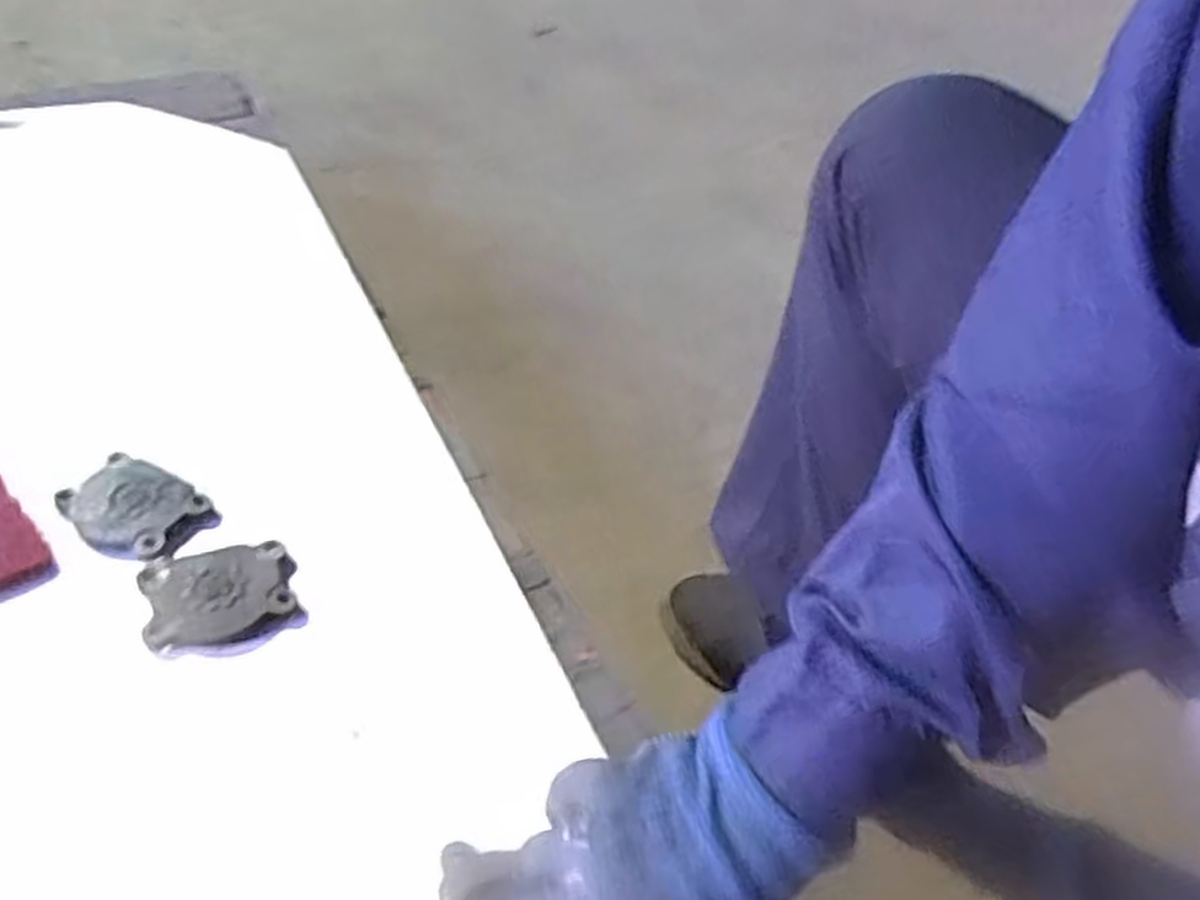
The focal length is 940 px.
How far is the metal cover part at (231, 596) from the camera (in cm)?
55.9
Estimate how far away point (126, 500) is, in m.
0.594
